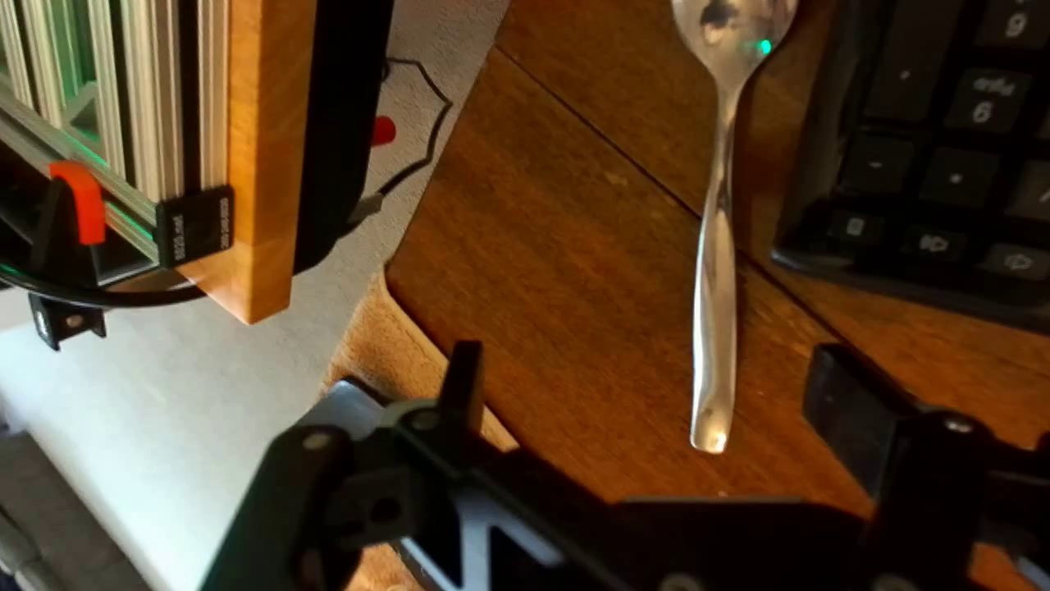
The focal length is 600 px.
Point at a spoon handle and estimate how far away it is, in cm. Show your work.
Position in the image: (716, 251)
Endpoints: (711, 452), (722, 90)
Span in the image = √((722 - 711)² + (452 - 90)²) = 362 px
Physical span ≈ 14.2 cm
Distance from the camera = focal length × physical span / span in the image = 600 × 14.2 / 362 = 23.5 cm
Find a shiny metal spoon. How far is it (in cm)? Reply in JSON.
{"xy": [734, 29], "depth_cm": 18.2}
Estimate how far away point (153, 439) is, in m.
2.81
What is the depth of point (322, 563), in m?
0.09
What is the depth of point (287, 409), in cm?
205.7
